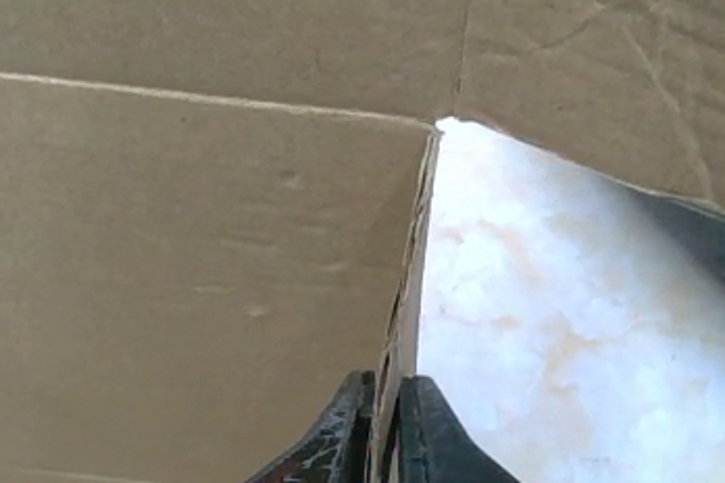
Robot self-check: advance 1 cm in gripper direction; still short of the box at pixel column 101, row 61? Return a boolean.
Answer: True
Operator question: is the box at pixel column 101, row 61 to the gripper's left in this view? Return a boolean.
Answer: True
